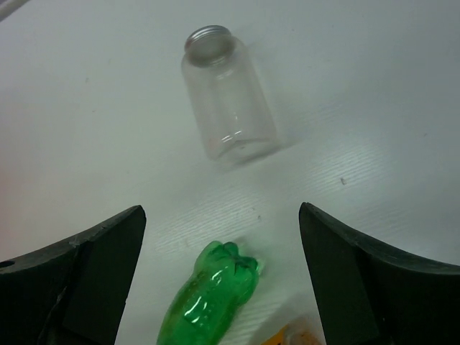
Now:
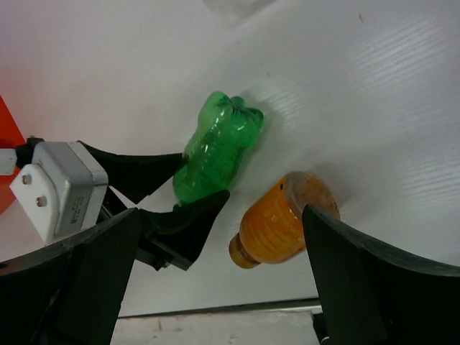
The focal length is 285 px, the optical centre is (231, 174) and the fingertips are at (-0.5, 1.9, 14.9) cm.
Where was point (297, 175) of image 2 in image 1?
[292, 329]
